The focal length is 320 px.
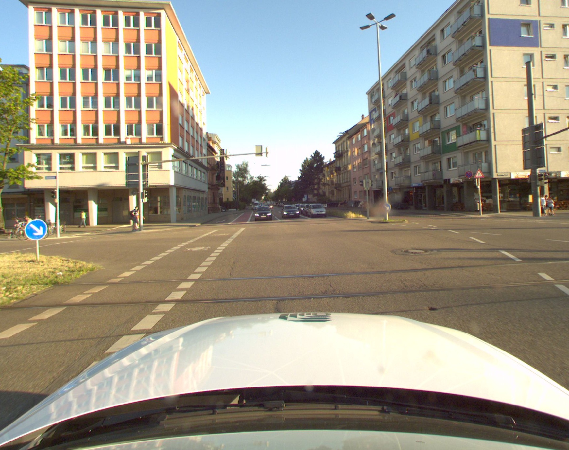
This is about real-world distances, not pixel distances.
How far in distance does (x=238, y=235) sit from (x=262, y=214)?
714 inches

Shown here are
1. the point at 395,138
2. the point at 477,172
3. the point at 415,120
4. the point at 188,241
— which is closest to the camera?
the point at 188,241

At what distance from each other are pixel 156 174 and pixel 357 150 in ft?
140

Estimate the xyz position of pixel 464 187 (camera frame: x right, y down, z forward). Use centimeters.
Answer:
(1796, -375, 3058)

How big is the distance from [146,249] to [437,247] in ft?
29.7

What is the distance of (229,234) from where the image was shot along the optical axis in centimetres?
1485

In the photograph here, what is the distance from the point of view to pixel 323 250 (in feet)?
29.5

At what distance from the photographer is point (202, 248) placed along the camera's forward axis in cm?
1031

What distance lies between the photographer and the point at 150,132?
32895 mm

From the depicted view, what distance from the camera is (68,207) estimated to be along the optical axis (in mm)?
38627

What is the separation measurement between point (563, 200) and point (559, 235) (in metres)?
27.2

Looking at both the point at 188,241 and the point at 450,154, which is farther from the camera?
the point at 450,154

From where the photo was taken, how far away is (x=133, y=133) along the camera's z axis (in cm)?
3277

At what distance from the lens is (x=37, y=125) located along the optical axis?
106 ft

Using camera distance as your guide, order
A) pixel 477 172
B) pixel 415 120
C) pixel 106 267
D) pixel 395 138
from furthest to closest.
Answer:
pixel 395 138
pixel 415 120
pixel 477 172
pixel 106 267

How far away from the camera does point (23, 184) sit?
104ft

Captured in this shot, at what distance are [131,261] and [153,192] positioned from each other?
33148 mm

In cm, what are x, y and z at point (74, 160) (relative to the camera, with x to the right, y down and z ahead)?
(-2071, -636, 3196)

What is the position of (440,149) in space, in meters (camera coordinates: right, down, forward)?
(17.38, -8.31, 33.77)

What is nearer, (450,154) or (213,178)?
(450,154)

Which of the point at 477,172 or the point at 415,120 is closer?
the point at 477,172

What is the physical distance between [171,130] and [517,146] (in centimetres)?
3468

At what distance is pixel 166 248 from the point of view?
1103cm
